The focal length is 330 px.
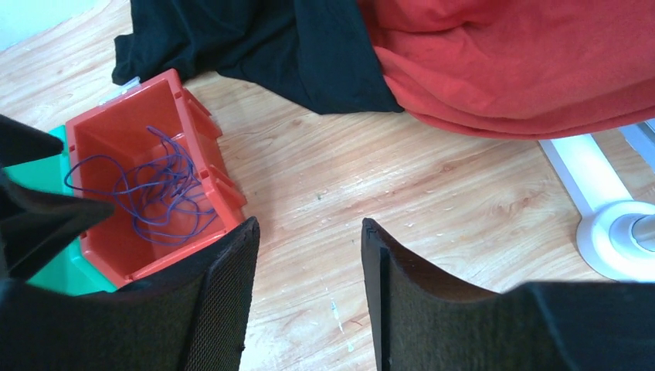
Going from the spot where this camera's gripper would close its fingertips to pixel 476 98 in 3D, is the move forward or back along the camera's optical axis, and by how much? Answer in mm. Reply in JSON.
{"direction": "forward", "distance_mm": 64}

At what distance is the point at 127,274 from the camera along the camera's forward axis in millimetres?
285

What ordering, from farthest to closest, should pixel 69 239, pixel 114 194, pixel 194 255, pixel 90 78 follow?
pixel 90 78
pixel 114 194
pixel 69 239
pixel 194 255

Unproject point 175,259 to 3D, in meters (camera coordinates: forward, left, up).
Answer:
(0.285, 0.128, -0.065)

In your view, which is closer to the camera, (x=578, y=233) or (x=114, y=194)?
(x=578, y=233)

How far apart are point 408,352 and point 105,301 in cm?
5.6

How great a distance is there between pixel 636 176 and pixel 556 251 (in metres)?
0.094

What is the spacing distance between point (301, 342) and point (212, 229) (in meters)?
0.138

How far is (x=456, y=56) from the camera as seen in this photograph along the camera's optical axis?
1.051 feet

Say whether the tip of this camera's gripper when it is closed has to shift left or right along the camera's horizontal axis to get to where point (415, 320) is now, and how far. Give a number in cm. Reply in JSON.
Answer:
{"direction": "right", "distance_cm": 2.3}

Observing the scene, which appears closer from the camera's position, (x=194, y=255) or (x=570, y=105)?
(x=194, y=255)

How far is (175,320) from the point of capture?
0.063 metres

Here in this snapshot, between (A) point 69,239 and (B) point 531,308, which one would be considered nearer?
(B) point 531,308

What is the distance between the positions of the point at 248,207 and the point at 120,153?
159 millimetres

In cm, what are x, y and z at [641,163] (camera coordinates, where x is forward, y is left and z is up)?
(27.7, -26.7, 1.7)

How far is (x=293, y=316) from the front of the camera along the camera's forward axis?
29.4 centimetres

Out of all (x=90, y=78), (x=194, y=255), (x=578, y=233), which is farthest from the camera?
(x=90, y=78)

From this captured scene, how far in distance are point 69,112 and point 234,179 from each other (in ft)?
0.884

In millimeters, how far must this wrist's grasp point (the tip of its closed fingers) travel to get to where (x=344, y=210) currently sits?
169

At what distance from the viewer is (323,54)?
0.306 meters

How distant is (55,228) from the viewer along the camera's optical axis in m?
0.206

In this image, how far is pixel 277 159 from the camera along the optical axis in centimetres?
34.8

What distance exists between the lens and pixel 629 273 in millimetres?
234

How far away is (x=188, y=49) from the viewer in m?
0.364

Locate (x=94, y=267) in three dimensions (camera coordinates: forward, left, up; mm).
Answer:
(271, 189, -69)

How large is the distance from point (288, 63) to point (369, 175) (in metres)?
0.157

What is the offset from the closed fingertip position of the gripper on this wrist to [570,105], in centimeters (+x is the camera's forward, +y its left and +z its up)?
(2.8, -13.8, 6.2)
